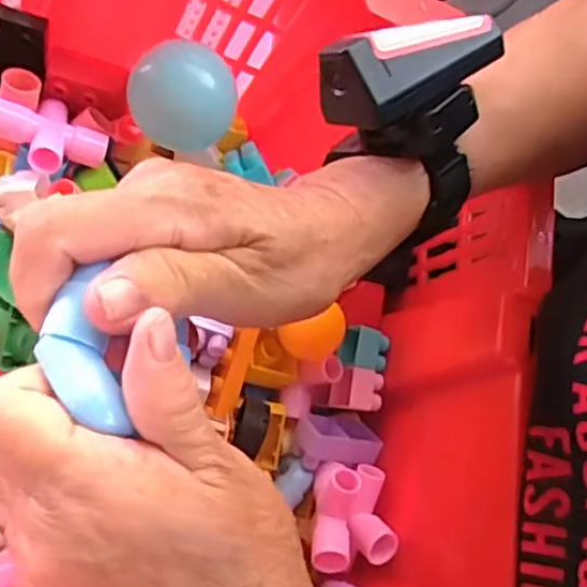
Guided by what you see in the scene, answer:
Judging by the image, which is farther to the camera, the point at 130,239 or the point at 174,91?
the point at 174,91

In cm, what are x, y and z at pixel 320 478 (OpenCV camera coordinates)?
(1.5, 10.0, 37.1)

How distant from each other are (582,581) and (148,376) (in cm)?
18.0

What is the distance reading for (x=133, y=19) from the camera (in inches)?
14.26

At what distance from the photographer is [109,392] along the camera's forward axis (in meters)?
0.194

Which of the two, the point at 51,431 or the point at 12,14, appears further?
the point at 12,14

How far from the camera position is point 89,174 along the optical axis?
37.3 centimetres

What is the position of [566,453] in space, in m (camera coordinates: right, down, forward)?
(0.110, 0.064, 0.272)

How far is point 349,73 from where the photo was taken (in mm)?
238

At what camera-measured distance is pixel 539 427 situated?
0.933 ft

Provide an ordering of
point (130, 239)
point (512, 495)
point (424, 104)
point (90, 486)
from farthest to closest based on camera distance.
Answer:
point (512, 495) → point (424, 104) → point (130, 239) → point (90, 486)

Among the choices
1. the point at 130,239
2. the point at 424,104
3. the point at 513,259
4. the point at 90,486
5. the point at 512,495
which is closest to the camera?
the point at 90,486

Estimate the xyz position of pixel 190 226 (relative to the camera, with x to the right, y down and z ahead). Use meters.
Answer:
(-0.031, -0.020, 0.206)

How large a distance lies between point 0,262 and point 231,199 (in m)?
0.167

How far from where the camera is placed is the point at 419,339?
1.246ft

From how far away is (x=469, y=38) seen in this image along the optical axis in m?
0.253

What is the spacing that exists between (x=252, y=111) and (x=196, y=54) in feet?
0.204

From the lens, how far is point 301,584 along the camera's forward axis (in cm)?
21.0

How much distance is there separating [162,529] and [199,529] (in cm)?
1.1

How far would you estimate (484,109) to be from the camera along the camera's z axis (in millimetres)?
285

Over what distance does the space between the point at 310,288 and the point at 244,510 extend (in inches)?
2.94

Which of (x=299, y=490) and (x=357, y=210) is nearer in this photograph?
(x=357, y=210)

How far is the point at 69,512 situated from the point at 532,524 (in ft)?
0.608
